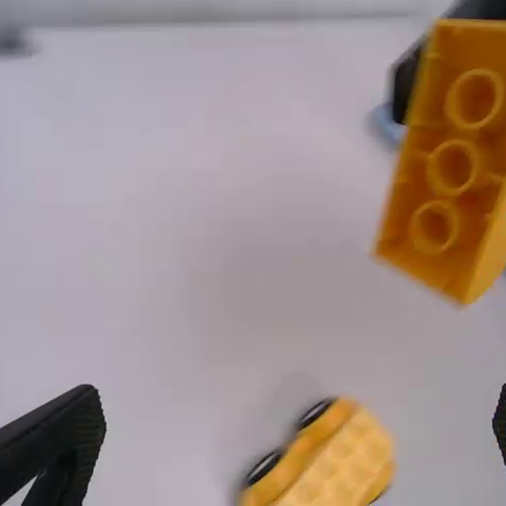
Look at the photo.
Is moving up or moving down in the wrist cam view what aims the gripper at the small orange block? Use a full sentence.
In this camera frame, the fingers aim at the small orange block once they move up.
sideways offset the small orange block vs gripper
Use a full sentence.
Compared with the fingertips, the small orange block sits off to the side by 3.9 cm to the right.
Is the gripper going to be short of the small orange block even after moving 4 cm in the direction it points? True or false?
false
